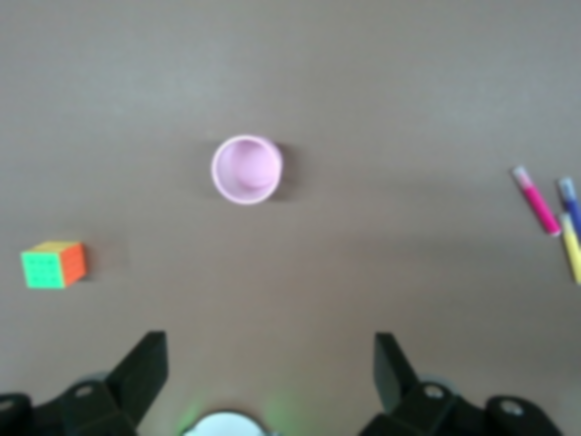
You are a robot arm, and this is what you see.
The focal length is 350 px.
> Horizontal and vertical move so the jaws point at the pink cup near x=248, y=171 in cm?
6.0 cm to the left, 10.7 cm up.
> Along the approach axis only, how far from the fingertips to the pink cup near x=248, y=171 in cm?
About 39.9 cm.
